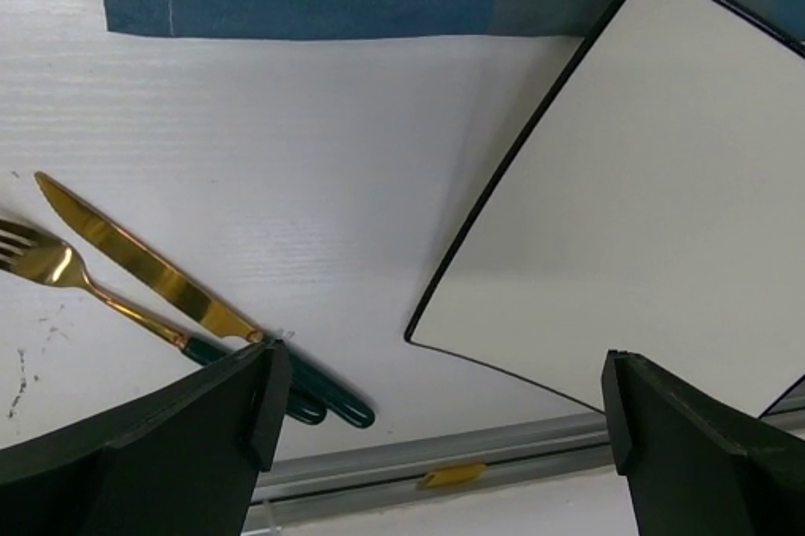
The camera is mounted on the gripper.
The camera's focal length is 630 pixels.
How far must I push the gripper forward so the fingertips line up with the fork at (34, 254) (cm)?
approximately 10 cm

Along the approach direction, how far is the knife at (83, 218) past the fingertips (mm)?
approximately 109 mm

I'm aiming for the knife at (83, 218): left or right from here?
left

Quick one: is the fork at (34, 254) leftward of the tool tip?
yes

